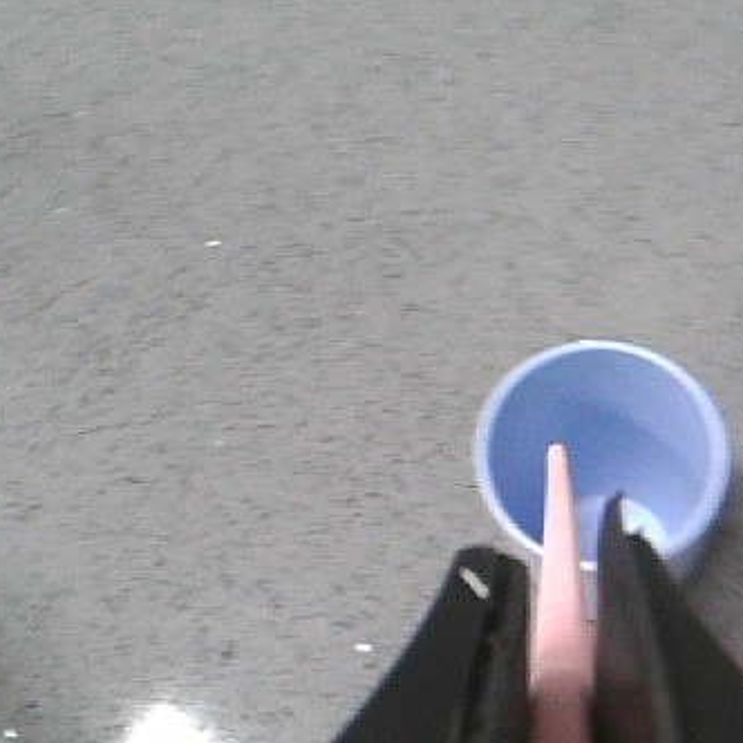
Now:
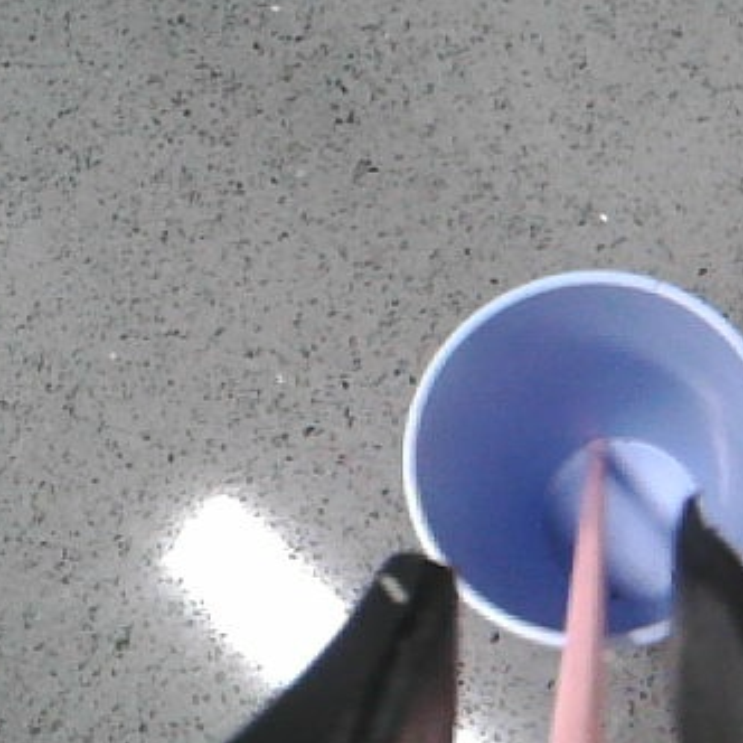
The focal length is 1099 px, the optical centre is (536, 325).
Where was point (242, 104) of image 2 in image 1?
[317, 264]
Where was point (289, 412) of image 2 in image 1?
[356, 481]
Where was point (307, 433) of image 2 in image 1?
[369, 496]
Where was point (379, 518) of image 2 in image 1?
[426, 557]
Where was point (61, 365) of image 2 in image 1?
[177, 450]
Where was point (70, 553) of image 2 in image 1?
[184, 588]
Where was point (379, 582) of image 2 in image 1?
on the gripper
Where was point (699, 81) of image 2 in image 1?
[650, 251]
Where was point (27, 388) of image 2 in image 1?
[151, 467]
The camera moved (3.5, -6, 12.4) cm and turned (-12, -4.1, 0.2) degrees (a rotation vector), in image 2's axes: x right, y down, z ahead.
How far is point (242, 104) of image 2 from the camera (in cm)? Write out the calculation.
Same point in image 1: (317, 264)
Lens distortion: small
Corrected for the turn = (317, 264) rotated by (12, 4.1, -0.2) degrees = (391, 30)
Shift in x = 391 - 242 = 149 px
Pixels from centre = 391 - 536 = -145 px
Depth = (focal length × move right - pixels from centre × move ahead) / shift = (1099 × 3.5 - (-145) × 12.4) / 149 = (3846.5 - (-1798)) / 149 = 5644.5 / 149 = 37.9 cm
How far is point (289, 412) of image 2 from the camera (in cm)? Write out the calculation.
Same point in image 1: (356, 481)
Lens distortion: small
Corrected for the turn = (356, 481) rotated by (12, 4.1, -0.2) degrees = (437, 250)
Shift in y = 250 - 412 = -162 px
Pixels from centre = 250 - 325 = -75 px
Depth = (focal length × move down - pixels from centre × move ahead) / shift = (1099 × (-6) - (-75) × 12.4) / (-162) = (-6594 - (-930)) / (-162) = -5664 / (-162) = 35.0 cm
